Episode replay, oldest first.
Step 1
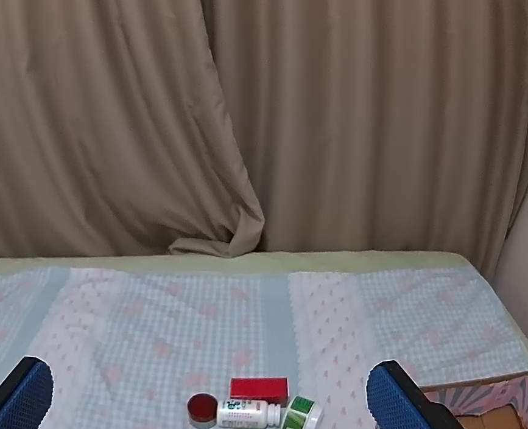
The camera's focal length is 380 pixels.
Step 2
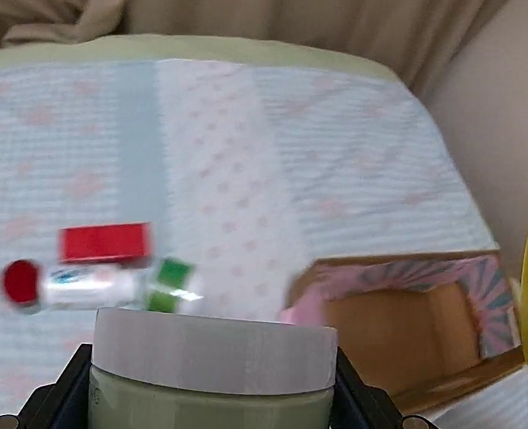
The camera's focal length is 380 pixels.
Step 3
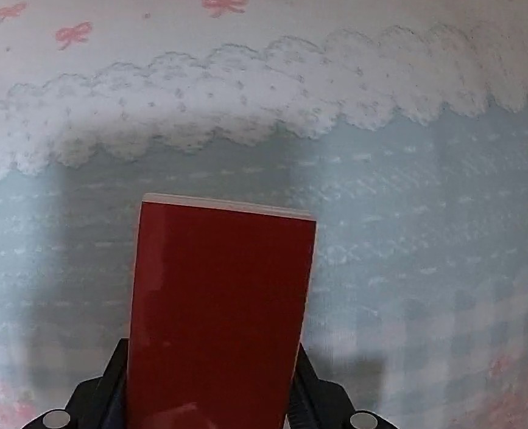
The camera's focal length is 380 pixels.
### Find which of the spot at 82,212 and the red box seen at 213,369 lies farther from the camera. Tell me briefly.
The spot at 82,212.

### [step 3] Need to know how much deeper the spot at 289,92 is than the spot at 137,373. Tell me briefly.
About 2.6 centimetres.

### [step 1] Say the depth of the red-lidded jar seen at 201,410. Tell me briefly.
Around 57.2 centimetres.

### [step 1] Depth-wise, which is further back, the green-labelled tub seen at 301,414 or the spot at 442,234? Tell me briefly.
Probably the spot at 442,234.

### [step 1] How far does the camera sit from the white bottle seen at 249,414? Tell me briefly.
Close to 56.9 centimetres.

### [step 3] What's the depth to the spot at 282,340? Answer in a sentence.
I'd say 8.4 centimetres.

